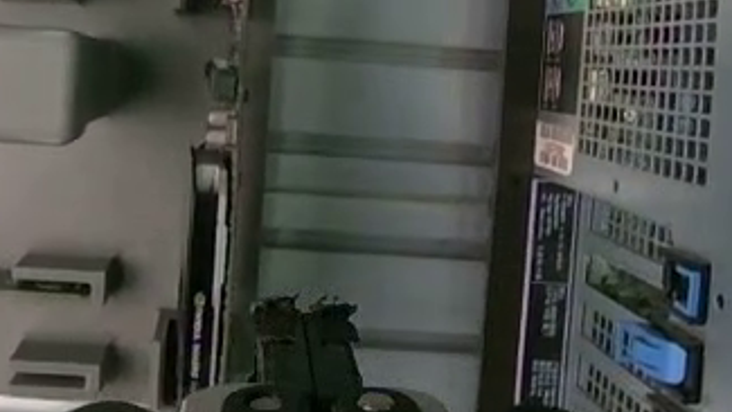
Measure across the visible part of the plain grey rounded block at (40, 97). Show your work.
Real span ≈ 2.8 cm
Edge pixels: (37, 142), (45, 30)
Apparent span = √((45 − 37)² + (142 − 30)²) = 112 px
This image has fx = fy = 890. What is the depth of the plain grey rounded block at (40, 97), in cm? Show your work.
Distance from the camera = focal length × real span ÷ apparent span = 890 × 2.8 ÷ 112 = 22.2 cm
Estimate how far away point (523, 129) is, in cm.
35.1
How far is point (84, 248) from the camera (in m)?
0.361
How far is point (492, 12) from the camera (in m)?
0.365
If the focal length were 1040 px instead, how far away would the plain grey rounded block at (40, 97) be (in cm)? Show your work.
Distance from the camera = focal length × real span ÷ apparent span = 1040 × 2.8 ÷ 112 = 26.0 cm
